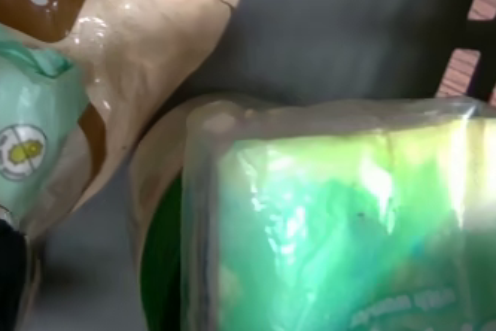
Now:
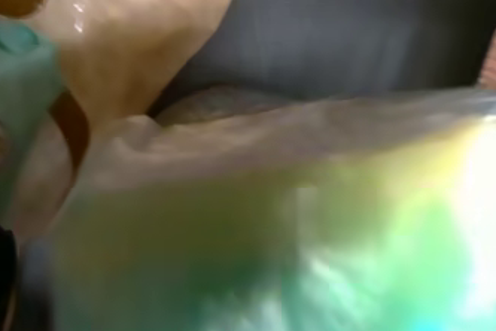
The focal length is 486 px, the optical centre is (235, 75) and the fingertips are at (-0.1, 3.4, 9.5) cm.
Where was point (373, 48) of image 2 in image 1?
[348, 66]
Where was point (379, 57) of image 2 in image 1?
[353, 74]
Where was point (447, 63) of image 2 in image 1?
[412, 79]
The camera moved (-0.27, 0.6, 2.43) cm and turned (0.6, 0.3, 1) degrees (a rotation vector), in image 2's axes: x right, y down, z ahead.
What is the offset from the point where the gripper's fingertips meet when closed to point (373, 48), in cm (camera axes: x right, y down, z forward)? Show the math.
Same point in image 1: (348, 66)
Lens distortion: small
Corrected for the turn = (348, 66) rotated by (-0.6, -0.3, -1) degrees = (345, 69)
Shift in x = 345 - 373 = -28 px
Pixels from centre = 345 - 235 = 110 px
Depth = (focal length * move right - pixels from centre * move ahead) / shift = (486 * (-0.27) - 110 * 2.43) / (-28) = (-131.22 - 267.3) / (-28) = -398.52 / (-28) = 14.2 cm
Right of the camera = (x - centre x) * depth / focal length = (373 - 235) * 14.2 / 486 = 4.0 cm
Down from the camera = (y - centre y) * depth / focal length = (48 - 75) * 14.2 / 486 = -0.8 cm
From the fingertips = (right, down, depth) - fingertips = (4.0, -0.8, 14.2) - (-0.1, 3.4, 9.5) = (4.1, -4.2, 4.7) cm
If I closed now, would that point be between the fingertips? no
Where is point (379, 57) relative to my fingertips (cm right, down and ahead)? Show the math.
Same point in image 1: (353, 74)
Lens distortion: small
Corrected for the turn = (353, 74) rotated by (-0.6, -0.3, -1) degrees = (350, 77)
Shift in x = 350 - 379 = -29 px
Pixels from centre = 350 - 235 = 115 px
Depth = (focal length * move right - pixels from centre * move ahead) / shift = (486 * (-0.27) - 115 * 2.43) / (-29) = (-131.22 - 279.45) / (-29) = -410.67 / (-29) = 14.2 cm
Right of the camera = (x - centre x) * depth / focal length = (379 - 235) * 14.2 / 486 = 4.2 cm
Down from the camera = (y - centre y) * depth / focal length = (57 - 75) * 14.2 / 486 = -0.5 cm
From the fingertips = (right, down, depth) - fingertips = (4.2, -0.5, 14.2) - (-0.1, 3.4, 9.5) = (4.3, -3.9, 4.7) cm
If I closed now, would that point be between the fingertips? no
